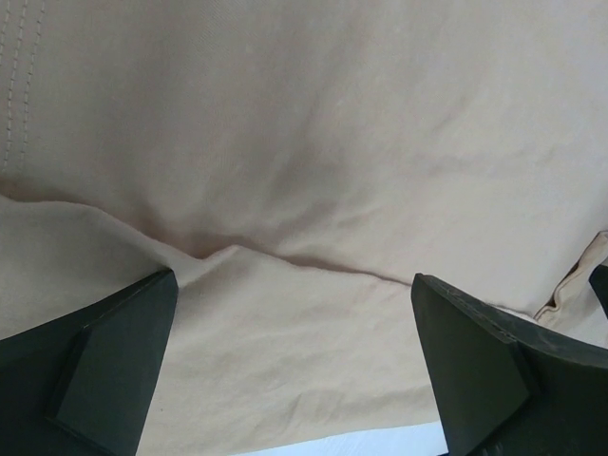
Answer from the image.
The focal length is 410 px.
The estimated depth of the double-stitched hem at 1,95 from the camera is 101 mm.
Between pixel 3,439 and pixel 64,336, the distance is 22 mm.
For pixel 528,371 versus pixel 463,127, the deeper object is pixel 463,127.
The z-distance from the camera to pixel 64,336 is 82 mm.
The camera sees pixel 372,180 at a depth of 175 mm.
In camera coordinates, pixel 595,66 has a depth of 210 mm.
